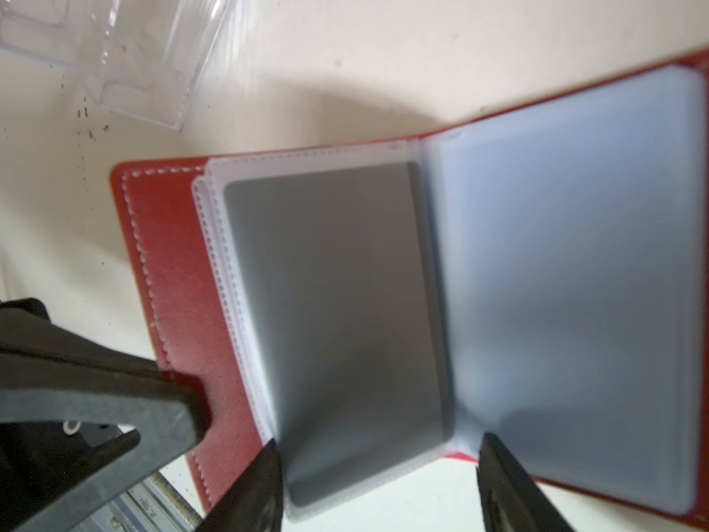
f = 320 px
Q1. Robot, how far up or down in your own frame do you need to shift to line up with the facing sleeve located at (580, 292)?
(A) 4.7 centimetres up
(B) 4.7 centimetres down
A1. A

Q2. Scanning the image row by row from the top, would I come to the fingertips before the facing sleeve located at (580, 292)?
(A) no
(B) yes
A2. A

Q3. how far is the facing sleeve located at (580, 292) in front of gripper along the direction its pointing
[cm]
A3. 1.1 centimetres

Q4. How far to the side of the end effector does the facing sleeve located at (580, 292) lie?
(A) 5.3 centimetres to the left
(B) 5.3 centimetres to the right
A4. B

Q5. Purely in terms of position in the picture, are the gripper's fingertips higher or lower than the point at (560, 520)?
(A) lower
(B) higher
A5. B

